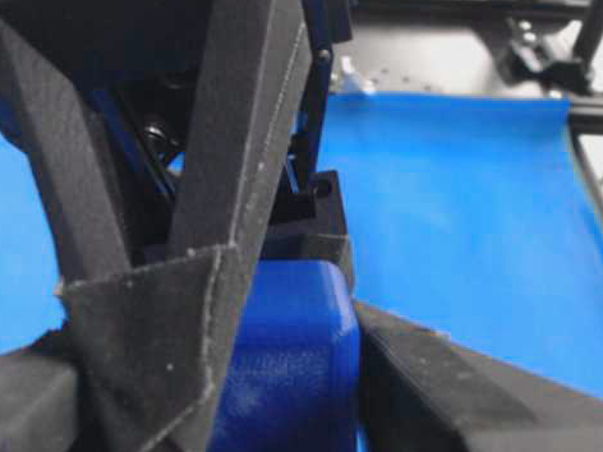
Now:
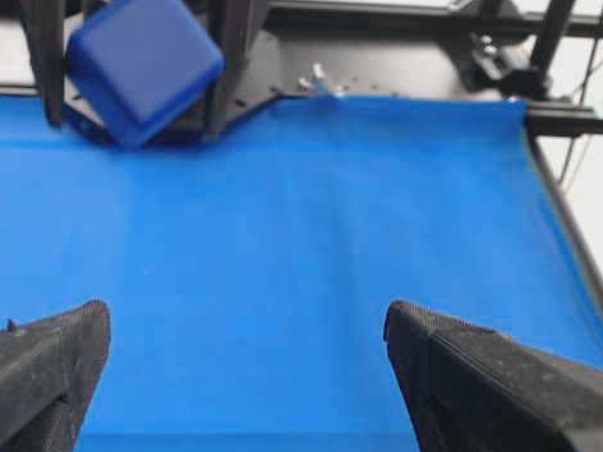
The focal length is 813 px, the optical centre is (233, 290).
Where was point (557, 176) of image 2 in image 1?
[600, 177]
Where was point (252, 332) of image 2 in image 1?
hidden
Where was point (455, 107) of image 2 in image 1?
[493, 103]
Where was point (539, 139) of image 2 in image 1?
[582, 138]
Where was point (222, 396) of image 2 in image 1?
hidden
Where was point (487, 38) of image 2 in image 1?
[526, 25]
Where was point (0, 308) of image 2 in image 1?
[5, 328]
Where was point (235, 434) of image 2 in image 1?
out of view
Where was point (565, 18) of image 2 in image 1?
out of view
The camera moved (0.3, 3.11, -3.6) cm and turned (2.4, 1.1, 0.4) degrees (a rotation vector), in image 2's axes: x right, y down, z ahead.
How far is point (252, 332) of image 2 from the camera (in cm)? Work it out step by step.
Same point in image 1: hidden, so can't triangulate
Estimated depth ≈ 50.3 cm
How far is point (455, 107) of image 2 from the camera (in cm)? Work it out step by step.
Same point in image 1: (493, 103)
Lens distortion: small
Without the rotation = (493, 103) rotated by (-2.4, -1.1, -0.4) degrees = (473, 138)
Parallax in y = 138 − 107 = 31 px
Pixels from centre = 138 − 290 = -152 px
Depth = (focal length × move down − pixels from centre × move ahead) ÷ parallax = (813 × 3.11 − (-152) × (-3.6)) ÷ 31 = (2528.43 − 547.2) ÷ 31 = 1981.23 ÷ 31 = 63.9 cm
